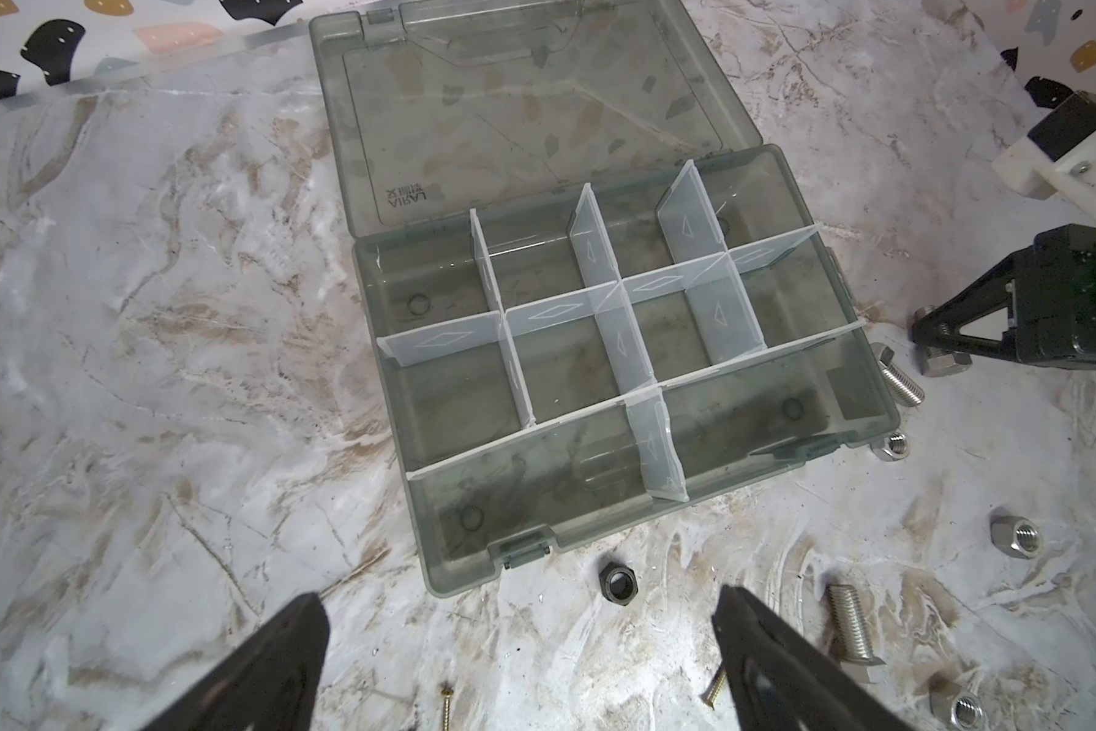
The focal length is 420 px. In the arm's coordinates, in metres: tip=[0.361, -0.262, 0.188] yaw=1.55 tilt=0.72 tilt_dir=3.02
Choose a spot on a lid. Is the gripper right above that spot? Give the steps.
Lid: pixel (516, 91)
Where the gripper would land: (498, 549)
Error right in the picture ≈ 0.013 m
Error up in the picture ≈ 0.323 m
Picture right, in the arm's axes = (cos(yaw), sin(yaw)) = (cos(1.55), sin(1.55)) = (0.021, 1.000)
Picture up, in the arm's axes = (-sin(yaw), cos(yaw)) = (-1.000, 0.021)
Move = error right × picture right + error up × picture up = 0.013 × (0.021, 1.000) + 0.323 × (-1.000, 0.021) = (-0.323, 0.020) m
New position = tip + move = (0.361, -0.262) + (-0.323, 0.020) = (0.038, -0.242) m
Distance to move = √((-0.323)² + 0.020²) = 0.324 m
Lined up (within 0.02 m)? 0.324 ≥ 0.02, so no
